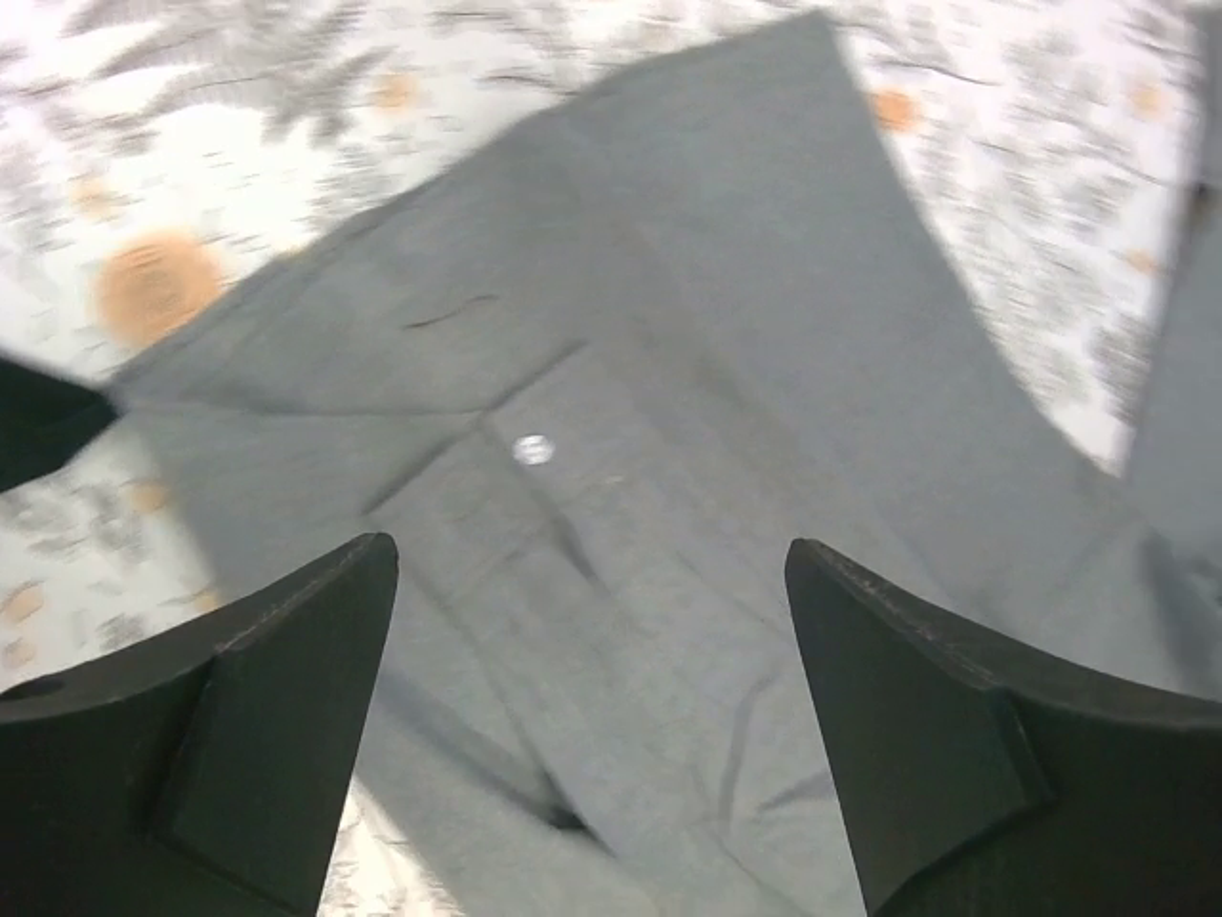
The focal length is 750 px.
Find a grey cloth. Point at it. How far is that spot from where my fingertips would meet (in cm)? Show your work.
Where the fingertips would meet: at (589, 556), depth ≈ 14.9 cm
Grey cloth: at (684, 281), depth ≈ 32.0 cm
Forward = object depth - fingertip depth = 32.0 - 14.9 = 17.1 cm
Right of the fingertips ≈ 3.9 cm
Down from the fingertips ≈ -9.6 cm
Distance = √(forward² + right² + down²) = √(17.1² + 3.9² + (-9.6)²) = 20.0 cm
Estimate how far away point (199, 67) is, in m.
0.286
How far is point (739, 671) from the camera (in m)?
0.328
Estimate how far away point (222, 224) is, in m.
0.289
